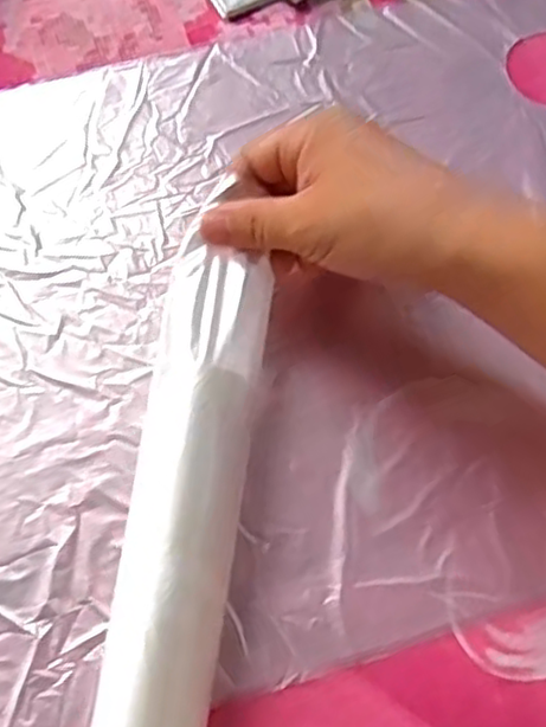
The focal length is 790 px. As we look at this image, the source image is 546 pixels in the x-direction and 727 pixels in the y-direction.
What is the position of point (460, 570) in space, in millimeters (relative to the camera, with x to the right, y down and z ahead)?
(77, 86, 333)

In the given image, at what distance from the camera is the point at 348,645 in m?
0.320

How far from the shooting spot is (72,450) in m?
0.339

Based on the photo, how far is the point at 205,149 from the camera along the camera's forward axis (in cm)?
38.9

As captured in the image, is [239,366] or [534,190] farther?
[534,190]

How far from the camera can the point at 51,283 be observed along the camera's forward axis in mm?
360

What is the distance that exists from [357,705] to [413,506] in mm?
83

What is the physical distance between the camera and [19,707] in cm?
30.5

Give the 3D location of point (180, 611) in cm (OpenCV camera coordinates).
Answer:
(-3.4, 9.1, 28.8)

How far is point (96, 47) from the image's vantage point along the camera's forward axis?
402 mm

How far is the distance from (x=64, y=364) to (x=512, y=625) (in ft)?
0.719

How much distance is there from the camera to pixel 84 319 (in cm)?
35.7

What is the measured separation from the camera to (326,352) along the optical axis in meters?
0.360

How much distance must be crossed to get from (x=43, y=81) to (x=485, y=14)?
0.768ft

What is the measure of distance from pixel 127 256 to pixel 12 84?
0.373ft

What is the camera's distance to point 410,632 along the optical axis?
0.324 metres

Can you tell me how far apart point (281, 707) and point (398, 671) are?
0.160 feet

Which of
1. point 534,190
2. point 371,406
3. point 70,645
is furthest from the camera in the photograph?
point 534,190

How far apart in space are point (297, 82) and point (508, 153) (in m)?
0.112

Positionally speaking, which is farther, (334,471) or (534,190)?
(534,190)

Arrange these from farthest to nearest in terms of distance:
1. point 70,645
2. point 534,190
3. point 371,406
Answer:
point 534,190, point 371,406, point 70,645

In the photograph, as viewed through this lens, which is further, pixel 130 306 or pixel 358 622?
pixel 130 306

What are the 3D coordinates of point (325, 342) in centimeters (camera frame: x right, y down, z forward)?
(2.4, -0.9, 36.1)
